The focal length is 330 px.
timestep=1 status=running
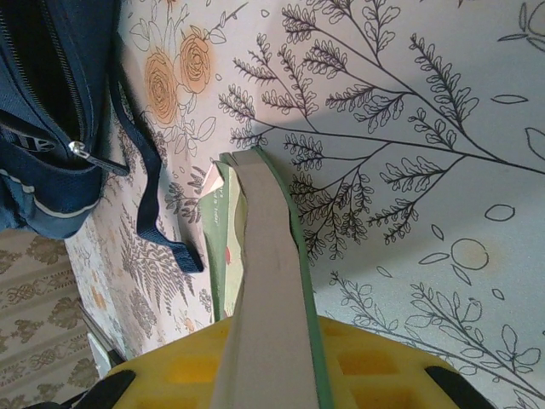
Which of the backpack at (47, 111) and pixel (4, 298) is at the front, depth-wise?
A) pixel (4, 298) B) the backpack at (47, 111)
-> B
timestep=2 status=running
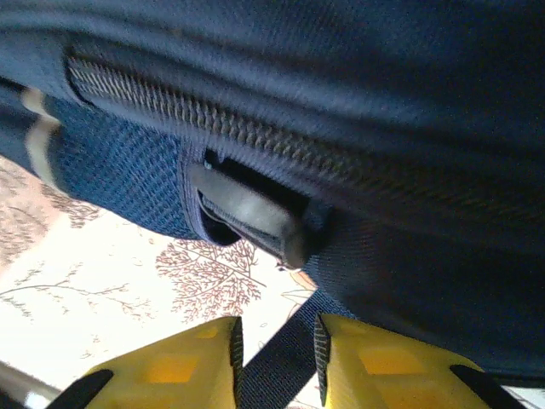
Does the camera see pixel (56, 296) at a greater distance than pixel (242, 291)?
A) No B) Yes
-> B
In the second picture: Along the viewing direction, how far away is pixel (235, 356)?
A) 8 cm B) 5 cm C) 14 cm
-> A
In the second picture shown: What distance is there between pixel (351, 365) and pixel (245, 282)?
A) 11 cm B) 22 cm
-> A
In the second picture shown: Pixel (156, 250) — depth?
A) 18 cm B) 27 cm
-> A
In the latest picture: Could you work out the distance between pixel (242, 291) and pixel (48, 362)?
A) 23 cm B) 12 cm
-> B
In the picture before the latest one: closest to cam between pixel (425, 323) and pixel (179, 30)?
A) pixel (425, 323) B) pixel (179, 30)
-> A
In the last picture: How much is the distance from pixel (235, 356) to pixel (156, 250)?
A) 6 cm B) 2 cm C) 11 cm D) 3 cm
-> C
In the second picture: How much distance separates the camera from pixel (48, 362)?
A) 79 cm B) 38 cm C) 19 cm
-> C
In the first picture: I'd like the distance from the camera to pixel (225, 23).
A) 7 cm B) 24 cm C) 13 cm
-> C
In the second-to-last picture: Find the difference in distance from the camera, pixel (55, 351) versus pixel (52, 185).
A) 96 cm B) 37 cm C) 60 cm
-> B
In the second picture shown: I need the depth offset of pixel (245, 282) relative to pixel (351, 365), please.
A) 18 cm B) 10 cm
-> B
